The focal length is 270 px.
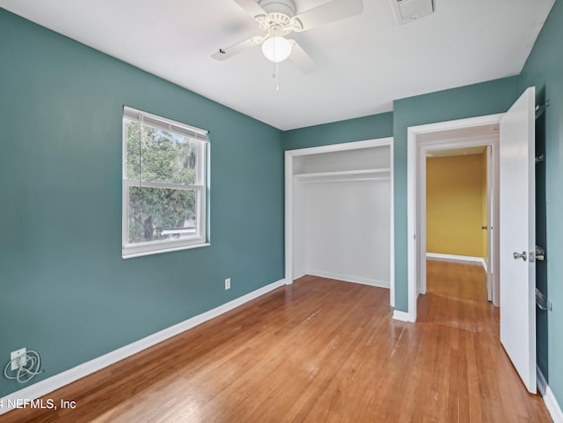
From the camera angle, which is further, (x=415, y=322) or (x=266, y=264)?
(x=266, y=264)

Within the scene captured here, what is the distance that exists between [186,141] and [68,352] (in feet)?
7.05

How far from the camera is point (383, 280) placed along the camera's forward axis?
4339 millimetres

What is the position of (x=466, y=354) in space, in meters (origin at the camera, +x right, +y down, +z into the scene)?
(1.64, 1.27, 2.37)

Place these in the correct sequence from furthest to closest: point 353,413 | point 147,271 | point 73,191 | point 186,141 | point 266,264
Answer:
1. point 266,264
2. point 186,141
3. point 147,271
4. point 73,191
5. point 353,413

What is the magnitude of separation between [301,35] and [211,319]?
299cm

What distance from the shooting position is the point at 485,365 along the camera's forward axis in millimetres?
2205

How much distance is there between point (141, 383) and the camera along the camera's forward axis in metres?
2.03

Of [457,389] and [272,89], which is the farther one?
[272,89]

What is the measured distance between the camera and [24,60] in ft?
6.08

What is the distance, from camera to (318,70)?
98.6 inches

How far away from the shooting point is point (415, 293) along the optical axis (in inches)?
124

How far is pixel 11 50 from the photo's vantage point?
70.8 inches

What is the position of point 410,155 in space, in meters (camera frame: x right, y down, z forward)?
(1.48, -0.64, 3.07)

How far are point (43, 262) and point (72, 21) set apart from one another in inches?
65.9

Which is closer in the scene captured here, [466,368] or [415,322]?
[466,368]

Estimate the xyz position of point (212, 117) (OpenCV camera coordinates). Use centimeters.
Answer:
(-82, -112, 324)

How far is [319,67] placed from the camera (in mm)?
2450

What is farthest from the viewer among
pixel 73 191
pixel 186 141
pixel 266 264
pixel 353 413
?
pixel 266 264

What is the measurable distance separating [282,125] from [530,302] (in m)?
3.55

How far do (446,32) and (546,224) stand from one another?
1.53 meters

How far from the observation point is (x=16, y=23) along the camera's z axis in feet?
5.96

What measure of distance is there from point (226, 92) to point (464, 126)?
259cm
